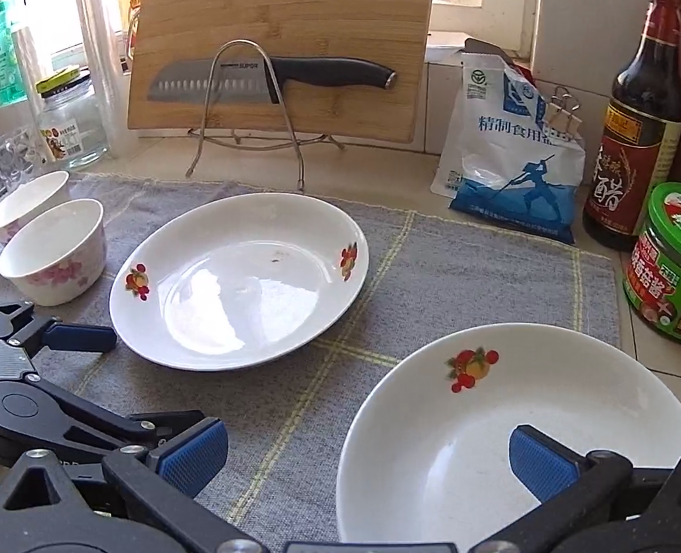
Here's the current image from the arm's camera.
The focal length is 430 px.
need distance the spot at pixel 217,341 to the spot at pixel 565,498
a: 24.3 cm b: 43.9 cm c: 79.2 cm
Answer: a
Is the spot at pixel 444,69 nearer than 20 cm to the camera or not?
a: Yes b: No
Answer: b
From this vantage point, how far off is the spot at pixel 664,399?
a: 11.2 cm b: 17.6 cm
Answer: b
